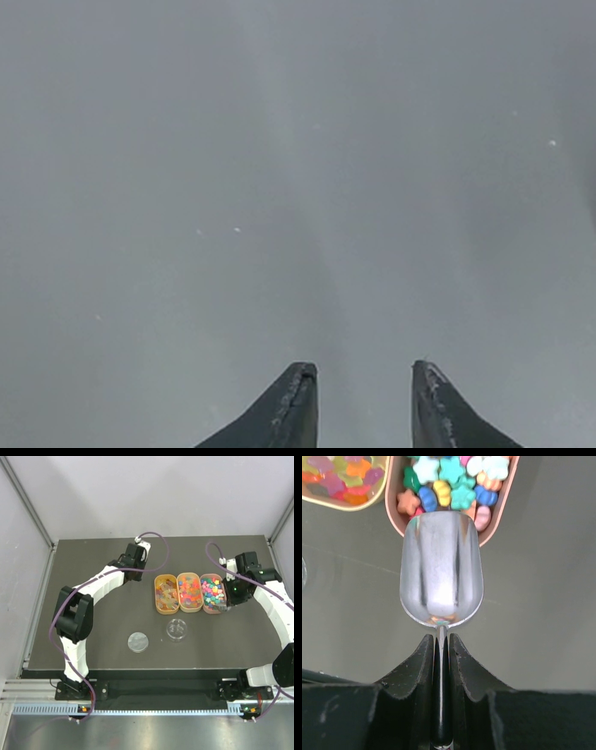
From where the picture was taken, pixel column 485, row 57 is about twenty-two centimetres away.
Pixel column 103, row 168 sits twenty-six centimetres from the camera.
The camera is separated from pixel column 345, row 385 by twenty-three centimetres.
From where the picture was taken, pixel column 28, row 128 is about twenty-six centimetres away.
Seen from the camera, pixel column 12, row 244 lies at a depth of twenty-seven centimetres.
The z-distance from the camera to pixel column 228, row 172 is twenty-four centimetres.
